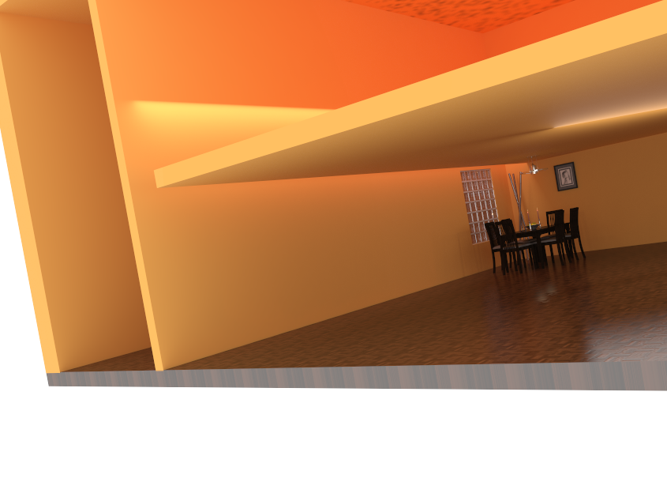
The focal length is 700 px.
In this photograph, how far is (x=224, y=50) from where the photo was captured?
794cm

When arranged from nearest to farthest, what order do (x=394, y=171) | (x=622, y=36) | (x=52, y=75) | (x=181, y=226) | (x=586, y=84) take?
1. (x=622, y=36)
2. (x=586, y=84)
3. (x=181, y=226)
4. (x=52, y=75)
5. (x=394, y=171)

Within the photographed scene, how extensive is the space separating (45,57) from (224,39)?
2289mm

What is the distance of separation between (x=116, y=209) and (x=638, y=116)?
6.33 meters

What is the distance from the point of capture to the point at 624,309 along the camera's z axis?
563 cm

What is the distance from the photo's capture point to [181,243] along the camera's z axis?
23.5 feet

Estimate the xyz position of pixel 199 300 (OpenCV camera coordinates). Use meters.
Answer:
(-1.39, 0.52, 7.24)

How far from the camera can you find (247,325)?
769 centimetres

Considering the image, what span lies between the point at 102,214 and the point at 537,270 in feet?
19.9

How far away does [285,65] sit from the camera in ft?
28.4

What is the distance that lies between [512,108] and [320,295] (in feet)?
13.0

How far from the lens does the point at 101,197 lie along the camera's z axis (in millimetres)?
8807

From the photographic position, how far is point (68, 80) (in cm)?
867

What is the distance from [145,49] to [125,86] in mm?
510

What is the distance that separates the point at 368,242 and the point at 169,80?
350cm

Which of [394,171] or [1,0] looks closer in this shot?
[1,0]

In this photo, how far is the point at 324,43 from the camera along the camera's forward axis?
9291 millimetres

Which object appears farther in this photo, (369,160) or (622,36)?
(369,160)

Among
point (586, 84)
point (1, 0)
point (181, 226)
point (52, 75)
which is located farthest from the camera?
point (52, 75)

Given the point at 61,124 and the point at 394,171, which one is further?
the point at 394,171

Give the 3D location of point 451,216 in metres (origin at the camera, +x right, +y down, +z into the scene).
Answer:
(1.88, -0.54, 11.19)

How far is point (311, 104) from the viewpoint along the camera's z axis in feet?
29.4

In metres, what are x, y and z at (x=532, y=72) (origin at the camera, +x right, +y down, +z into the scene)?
(1.16, -1.04, 4.08)
